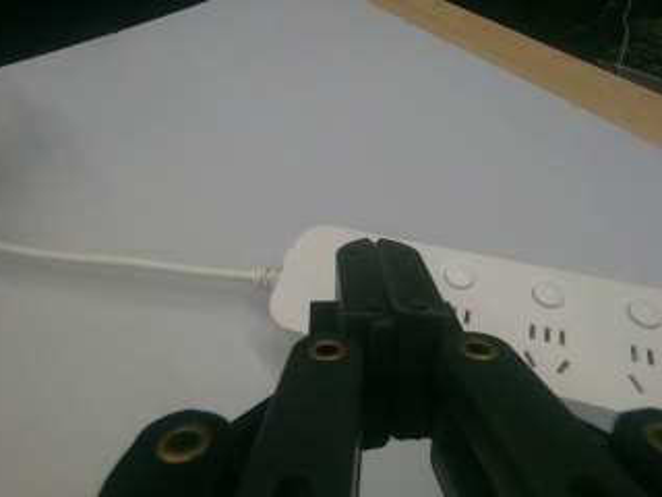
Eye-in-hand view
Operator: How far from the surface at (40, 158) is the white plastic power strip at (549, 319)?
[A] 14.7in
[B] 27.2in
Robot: A
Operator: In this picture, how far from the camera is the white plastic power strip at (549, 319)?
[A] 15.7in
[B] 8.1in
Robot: B
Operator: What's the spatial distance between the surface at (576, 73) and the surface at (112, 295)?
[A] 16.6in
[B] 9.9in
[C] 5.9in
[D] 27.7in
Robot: A
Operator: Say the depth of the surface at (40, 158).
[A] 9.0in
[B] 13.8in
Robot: B
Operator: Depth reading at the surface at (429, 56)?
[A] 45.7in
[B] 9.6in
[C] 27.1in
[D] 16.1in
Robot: D
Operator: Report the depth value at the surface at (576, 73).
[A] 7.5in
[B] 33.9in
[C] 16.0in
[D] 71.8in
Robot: C
